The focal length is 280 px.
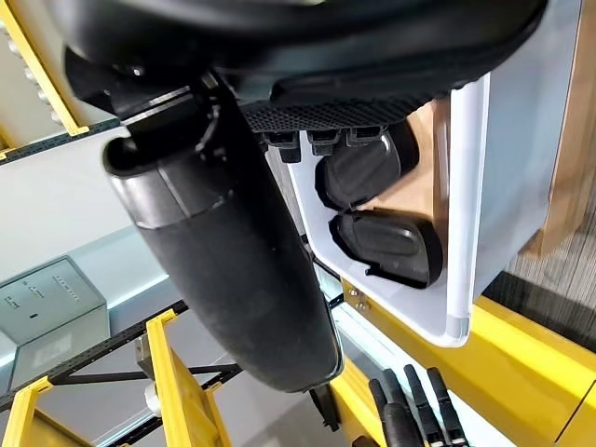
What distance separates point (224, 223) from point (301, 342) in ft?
0.153

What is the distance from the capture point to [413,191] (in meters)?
0.462

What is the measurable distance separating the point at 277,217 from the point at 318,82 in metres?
0.032

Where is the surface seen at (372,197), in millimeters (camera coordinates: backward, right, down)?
(-521, 138, -62)

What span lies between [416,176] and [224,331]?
17.26 inches

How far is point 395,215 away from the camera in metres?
0.513

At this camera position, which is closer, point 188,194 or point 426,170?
point 188,194

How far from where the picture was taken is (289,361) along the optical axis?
90 mm

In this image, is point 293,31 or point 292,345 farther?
point 292,345

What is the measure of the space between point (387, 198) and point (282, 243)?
473 millimetres

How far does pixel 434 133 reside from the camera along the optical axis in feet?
1.352

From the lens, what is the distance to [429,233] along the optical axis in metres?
0.473

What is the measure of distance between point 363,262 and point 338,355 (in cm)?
56.0

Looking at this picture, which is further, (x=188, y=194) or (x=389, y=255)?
(x=389, y=255)

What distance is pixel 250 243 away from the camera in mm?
68

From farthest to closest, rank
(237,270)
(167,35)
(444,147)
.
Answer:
(444,147) → (237,270) → (167,35)

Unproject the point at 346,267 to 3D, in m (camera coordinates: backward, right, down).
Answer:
(-0.675, 0.116, 0.087)

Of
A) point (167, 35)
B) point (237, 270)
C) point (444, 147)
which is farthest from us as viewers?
point (444, 147)

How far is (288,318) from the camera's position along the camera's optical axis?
82 millimetres

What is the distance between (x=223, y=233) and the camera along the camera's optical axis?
64mm

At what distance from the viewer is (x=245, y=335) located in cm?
8.1

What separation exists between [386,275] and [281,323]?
1.810 feet

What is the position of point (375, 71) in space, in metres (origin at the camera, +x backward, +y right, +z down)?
(-0.060, 0.016, -0.034)
